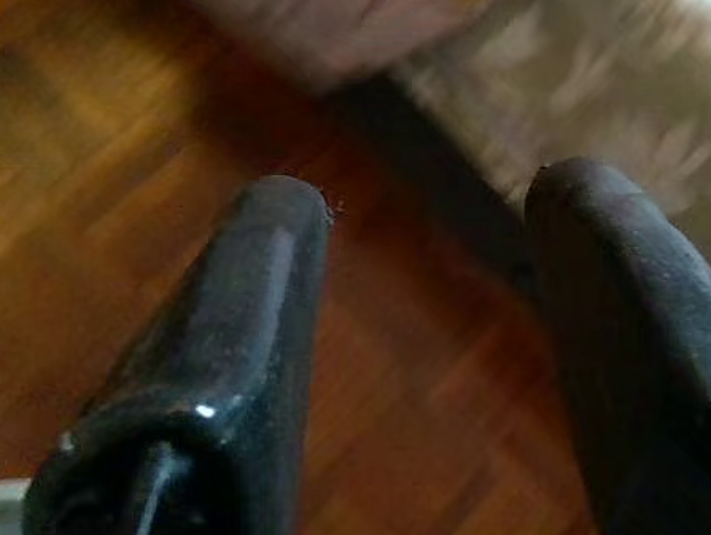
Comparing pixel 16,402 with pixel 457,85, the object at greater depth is pixel 16,402.
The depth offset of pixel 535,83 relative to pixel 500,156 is -3.0 inches.
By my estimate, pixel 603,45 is 14.6 inches from the camera.
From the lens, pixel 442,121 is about 20.1 inches away.
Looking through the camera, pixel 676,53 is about 13.8 inches away.
